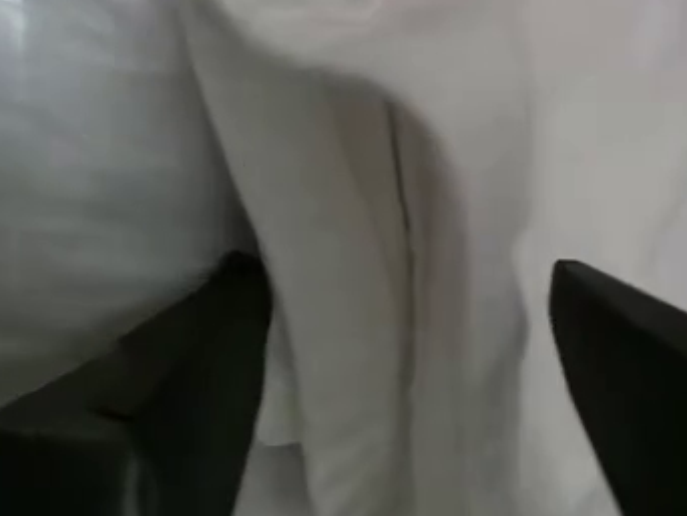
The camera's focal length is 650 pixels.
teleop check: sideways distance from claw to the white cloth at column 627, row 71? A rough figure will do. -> Around 6 centimetres to the right.
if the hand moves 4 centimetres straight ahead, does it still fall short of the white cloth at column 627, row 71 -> Yes
